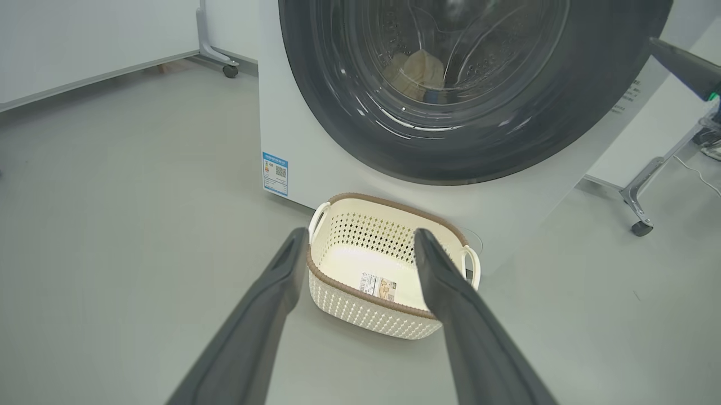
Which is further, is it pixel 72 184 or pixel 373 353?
pixel 72 184

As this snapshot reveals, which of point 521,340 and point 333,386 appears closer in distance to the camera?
point 333,386

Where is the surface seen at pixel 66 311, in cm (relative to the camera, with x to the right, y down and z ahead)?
(-46.6, 18.3, 40.8)

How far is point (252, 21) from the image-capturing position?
1.06 metres

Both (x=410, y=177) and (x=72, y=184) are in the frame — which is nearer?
(x=410, y=177)

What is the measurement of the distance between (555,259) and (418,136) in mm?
590

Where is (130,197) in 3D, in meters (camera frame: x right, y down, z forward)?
(-0.517, 0.002, 0.602)

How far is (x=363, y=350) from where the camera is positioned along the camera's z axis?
1.504ft

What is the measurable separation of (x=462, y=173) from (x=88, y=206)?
0.76 meters

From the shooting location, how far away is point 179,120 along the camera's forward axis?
0.87 meters

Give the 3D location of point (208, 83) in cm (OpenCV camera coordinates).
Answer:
(-61.9, -46.2, 109.8)

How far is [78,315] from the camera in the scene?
0.41m

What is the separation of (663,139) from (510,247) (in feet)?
2.86

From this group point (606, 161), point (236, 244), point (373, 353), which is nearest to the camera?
point (373, 353)

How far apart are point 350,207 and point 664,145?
1142 mm

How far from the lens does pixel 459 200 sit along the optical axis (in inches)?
19.86

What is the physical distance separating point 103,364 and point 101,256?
207mm

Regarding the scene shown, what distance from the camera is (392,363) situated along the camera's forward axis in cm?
45.3

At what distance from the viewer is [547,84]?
341 millimetres

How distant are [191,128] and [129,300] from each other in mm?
575

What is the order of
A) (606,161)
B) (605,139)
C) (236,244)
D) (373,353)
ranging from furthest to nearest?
(606,161)
(236,244)
(373,353)
(605,139)

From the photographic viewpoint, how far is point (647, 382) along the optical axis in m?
0.51

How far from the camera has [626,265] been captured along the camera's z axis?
2.562 ft
